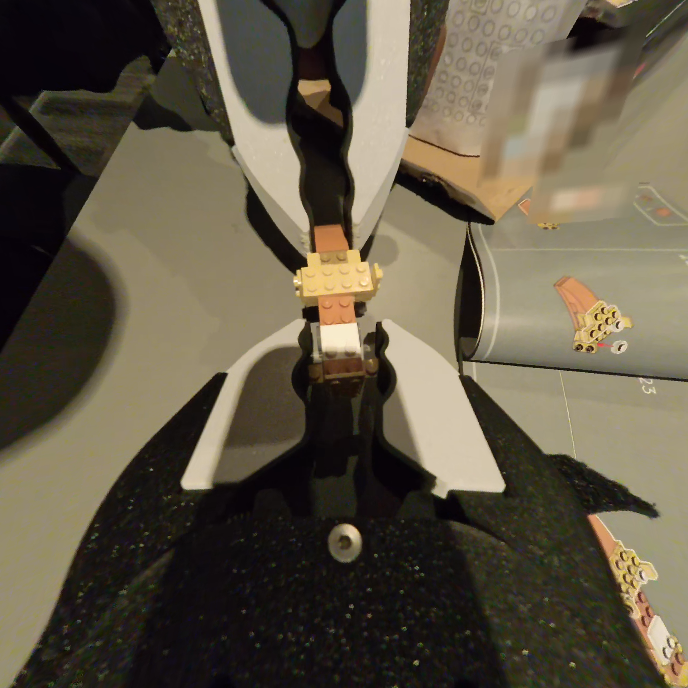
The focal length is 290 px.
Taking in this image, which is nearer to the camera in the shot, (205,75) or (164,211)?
(205,75)

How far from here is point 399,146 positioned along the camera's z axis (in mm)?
116

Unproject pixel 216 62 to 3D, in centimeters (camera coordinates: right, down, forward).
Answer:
(-4.3, -9.4, 9.7)

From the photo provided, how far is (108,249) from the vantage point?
0.637ft

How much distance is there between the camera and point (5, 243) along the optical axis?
0.893ft

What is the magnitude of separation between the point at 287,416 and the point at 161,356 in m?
0.13

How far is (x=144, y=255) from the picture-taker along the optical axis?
19.3 centimetres

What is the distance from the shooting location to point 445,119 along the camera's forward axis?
8.15 inches

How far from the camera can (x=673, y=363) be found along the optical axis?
135 millimetres

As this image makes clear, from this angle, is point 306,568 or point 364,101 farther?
point 364,101

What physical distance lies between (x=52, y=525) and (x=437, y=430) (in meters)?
0.18

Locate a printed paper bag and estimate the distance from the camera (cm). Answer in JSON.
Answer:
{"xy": [465, 74], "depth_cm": 18.1}

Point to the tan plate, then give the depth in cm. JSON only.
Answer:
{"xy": [337, 281], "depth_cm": 13.3}

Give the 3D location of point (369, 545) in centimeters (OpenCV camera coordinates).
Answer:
(0.4, 3.4, 4.9)

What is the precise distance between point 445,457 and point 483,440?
0.040ft

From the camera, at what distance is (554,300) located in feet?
0.45

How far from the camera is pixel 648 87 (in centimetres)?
25.8

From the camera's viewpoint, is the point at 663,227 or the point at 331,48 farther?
the point at 663,227

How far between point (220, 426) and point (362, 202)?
0.10 m
